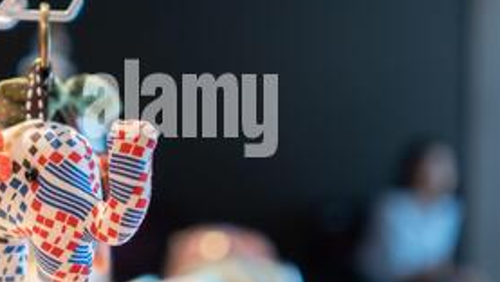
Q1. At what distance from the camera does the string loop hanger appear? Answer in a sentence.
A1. The depth is 50.9cm.

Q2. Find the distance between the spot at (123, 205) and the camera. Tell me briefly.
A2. Around 47.6cm.

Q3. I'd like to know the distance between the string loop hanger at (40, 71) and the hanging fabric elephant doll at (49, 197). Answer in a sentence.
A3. The distance is about 5.9cm.

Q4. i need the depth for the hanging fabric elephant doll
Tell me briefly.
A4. Around 48.2cm.

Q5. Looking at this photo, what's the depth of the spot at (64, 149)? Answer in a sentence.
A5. It's roughly 48.3cm from the lens.

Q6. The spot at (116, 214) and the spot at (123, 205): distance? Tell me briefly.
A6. ~0.5cm

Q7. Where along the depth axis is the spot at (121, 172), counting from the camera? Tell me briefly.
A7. 47.6cm.

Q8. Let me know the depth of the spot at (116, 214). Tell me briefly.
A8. Approximately 47.6cm.

